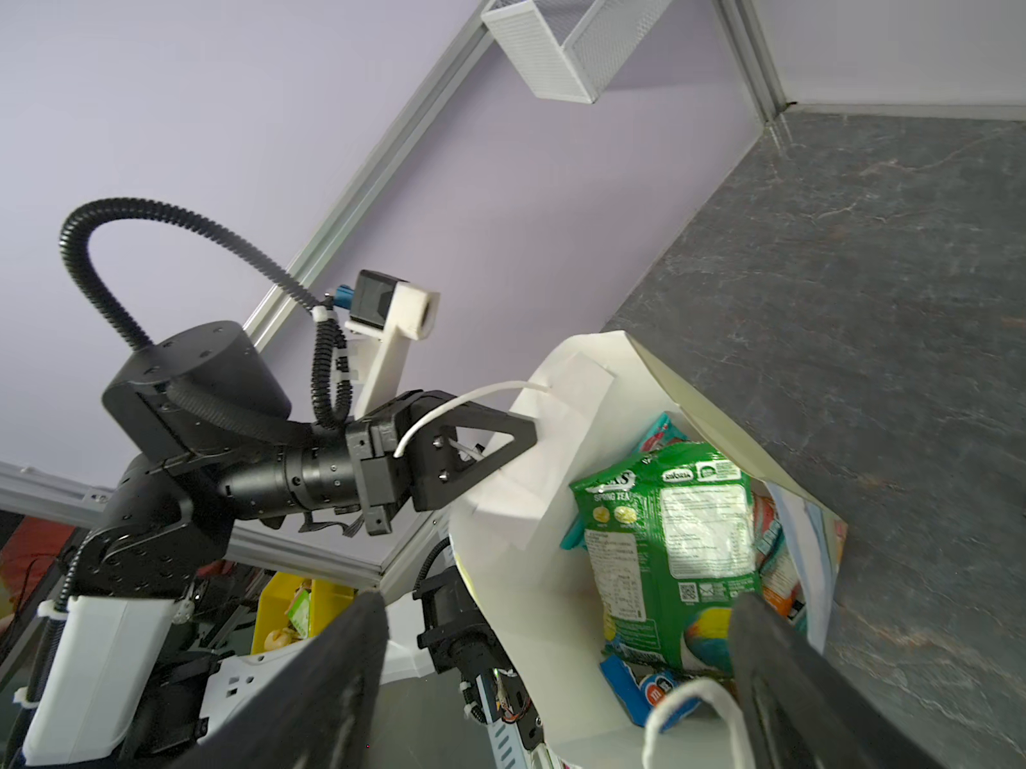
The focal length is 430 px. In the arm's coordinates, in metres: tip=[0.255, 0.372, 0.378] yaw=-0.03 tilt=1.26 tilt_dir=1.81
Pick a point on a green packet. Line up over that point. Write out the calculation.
Green packet: at (667, 553)
Where the gripper would land: (873, 707)
Offset right in the picture ≈ -0.070 m
Offset up in the picture ≈ 0.081 m
Picture right, in the arm's axes = (cos(yaw), sin(yaw)) = (cos(-0.03), sin(-0.03)) = (1.000, -0.030)
Picture up, in the arm's axes = (-sin(yaw), cos(yaw)) = (0.030, 1.000)
Move = offset right × picture right + offset up × picture up = -0.070 × (1.000, -0.030) + 0.081 × (0.030, 1.000) = (-0.068, 0.083) m
New position = tip + move = (0.255, 0.372) + (-0.068, 0.083) = (0.187, 0.455) m
Length of the move = √((-0.068)² + 0.083²) = 0.107 m
Already lined up (within 0.02 m)? 0.107 ≥ 0.02, so no
